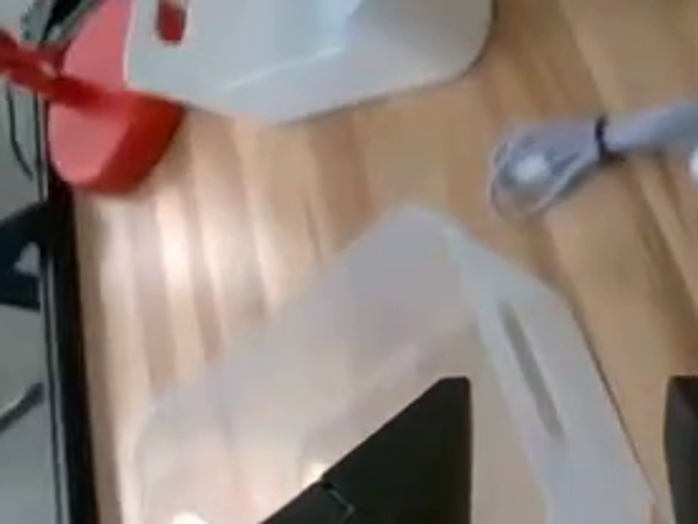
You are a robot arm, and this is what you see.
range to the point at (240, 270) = 493 mm
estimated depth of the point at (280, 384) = 380 mm
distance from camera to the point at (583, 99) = 341 mm
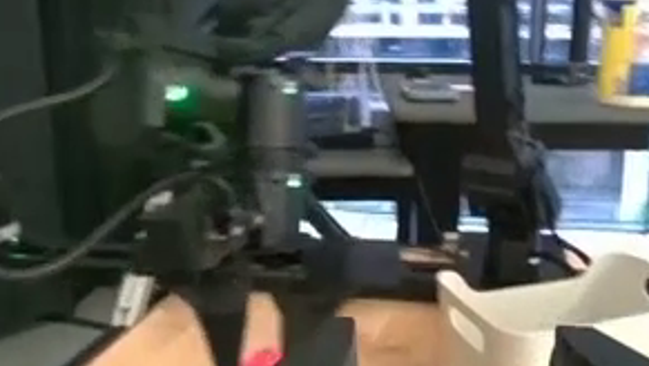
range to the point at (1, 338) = 2738 mm
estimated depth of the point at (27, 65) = 2708 mm
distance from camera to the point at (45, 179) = 2839 mm
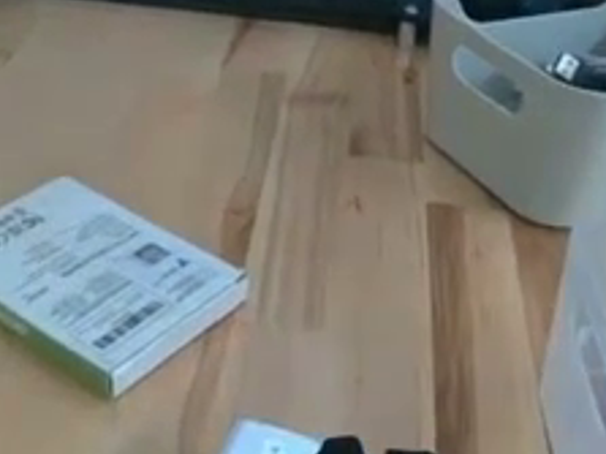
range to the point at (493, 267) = 437 mm
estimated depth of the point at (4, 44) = 597 mm
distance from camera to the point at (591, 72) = 527 mm
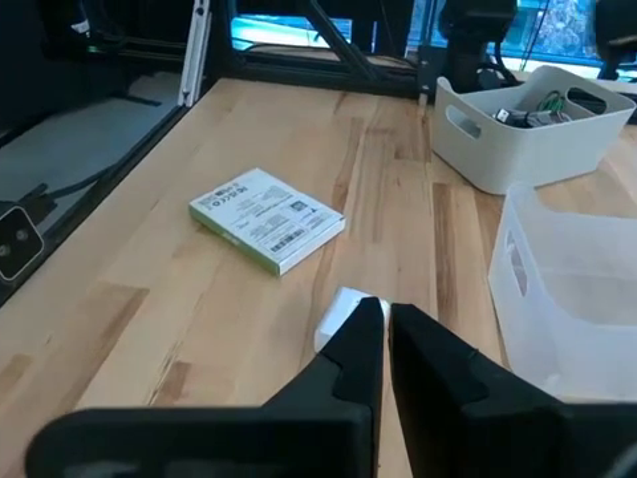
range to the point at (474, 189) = 458 mm
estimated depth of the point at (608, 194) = 459 mm
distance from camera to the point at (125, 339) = 304 mm
